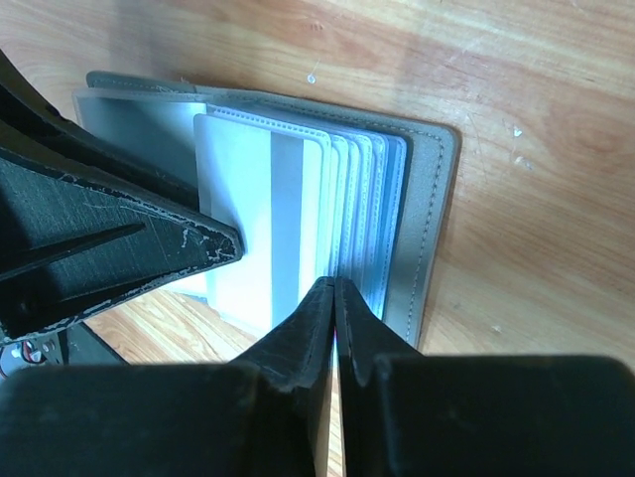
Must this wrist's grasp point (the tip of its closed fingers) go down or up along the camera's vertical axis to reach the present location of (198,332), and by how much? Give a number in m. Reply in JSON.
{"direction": "down", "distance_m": 0.037}

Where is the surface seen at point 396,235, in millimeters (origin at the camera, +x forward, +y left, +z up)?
(141, -26, 1)

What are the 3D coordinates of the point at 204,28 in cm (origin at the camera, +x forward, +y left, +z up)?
(16.3, 4.3, 8.0)

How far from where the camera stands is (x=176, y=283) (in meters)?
0.20

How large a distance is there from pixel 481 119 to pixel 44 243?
14.6 centimetres

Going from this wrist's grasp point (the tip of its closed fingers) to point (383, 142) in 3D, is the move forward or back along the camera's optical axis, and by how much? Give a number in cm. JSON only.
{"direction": "back", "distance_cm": 2.4}

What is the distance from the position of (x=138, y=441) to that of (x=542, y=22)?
115mm

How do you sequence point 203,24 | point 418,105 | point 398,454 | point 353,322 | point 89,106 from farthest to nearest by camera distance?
point 89,106, point 203,24, point 418,105, point 353,322, point 398,454

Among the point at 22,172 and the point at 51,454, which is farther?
the point at 22,172

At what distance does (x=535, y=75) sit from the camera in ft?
0.34

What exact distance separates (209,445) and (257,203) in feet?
0.41

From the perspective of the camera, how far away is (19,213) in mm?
141

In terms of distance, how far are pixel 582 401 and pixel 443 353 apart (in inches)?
5.12

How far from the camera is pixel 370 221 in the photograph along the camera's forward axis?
0.450ft

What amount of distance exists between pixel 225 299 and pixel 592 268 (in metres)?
0.14

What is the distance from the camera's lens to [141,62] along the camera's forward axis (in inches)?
7.59

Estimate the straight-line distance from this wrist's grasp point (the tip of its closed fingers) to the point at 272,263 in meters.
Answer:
0.02

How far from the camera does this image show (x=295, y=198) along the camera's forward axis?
0.14 metres

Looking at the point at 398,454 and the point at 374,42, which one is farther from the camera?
the point at 374,42

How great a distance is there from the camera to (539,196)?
112mm

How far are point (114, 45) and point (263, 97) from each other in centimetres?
9.5

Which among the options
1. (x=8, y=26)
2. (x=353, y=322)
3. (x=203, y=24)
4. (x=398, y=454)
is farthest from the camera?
(x=8, y=26)

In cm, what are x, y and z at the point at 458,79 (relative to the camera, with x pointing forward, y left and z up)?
(11.4, -3.9, 4.3)

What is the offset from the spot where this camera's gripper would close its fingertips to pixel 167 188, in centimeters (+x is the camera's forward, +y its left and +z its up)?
(1.9, 5.9, 3.7)

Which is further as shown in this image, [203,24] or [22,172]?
[203,24]

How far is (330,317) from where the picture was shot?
0.11m

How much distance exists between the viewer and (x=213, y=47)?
163mm
